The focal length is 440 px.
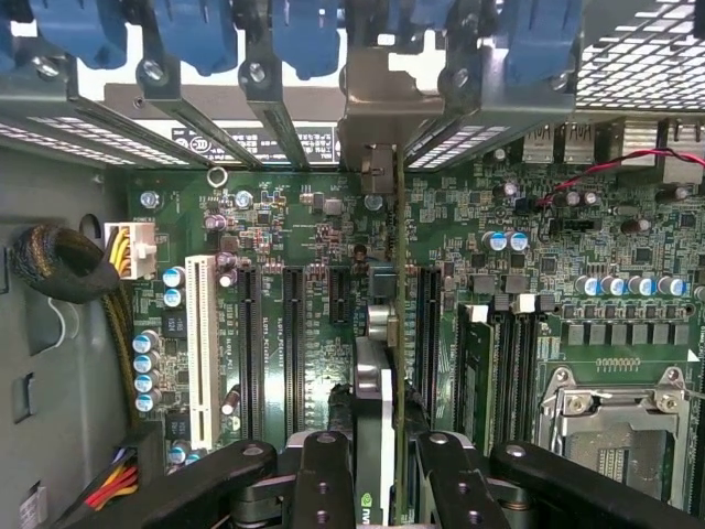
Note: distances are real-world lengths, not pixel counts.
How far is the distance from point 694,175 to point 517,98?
13.4 cm

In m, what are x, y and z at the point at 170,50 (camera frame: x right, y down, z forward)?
(-0.032, -0.038, 0.075)

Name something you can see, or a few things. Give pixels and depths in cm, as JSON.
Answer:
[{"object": "gpu", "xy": [375, 386], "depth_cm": 13.3}, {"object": "green motherboard", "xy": [550, 274], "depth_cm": 20.3}]

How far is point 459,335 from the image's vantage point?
0.203m

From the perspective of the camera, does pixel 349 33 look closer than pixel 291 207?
Yes

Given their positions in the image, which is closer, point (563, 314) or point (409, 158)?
point (409, 158)

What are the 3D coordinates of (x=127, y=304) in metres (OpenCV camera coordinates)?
(-0.100, 0.016, 0.193)

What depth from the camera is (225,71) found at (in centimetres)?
8.2

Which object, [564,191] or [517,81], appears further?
[564,191]

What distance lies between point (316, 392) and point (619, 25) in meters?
0.174

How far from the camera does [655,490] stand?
21.5 cm

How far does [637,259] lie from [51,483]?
10.29 inches

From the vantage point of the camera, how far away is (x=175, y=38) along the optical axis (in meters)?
0.073

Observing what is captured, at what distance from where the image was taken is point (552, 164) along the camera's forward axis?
196 millimetres

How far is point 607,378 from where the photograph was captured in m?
0.209

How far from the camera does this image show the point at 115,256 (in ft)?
0.542

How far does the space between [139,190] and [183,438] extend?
11.5 centimetres

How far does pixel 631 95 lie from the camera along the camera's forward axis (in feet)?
0.472
